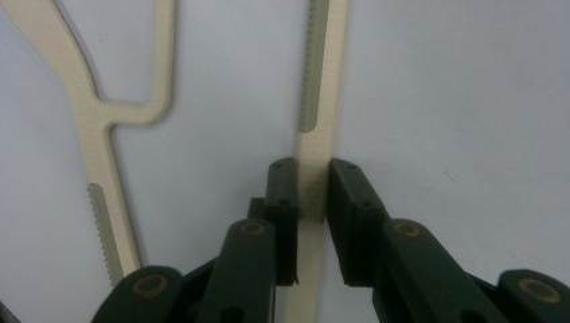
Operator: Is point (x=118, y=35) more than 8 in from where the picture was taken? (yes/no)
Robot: No.
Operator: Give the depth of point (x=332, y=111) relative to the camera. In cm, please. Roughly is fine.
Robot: About 9 cm.
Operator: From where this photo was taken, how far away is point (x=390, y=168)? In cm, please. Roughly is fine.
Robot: About 11 cm.
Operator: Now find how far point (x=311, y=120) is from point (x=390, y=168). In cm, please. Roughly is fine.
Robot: About 4 cm.
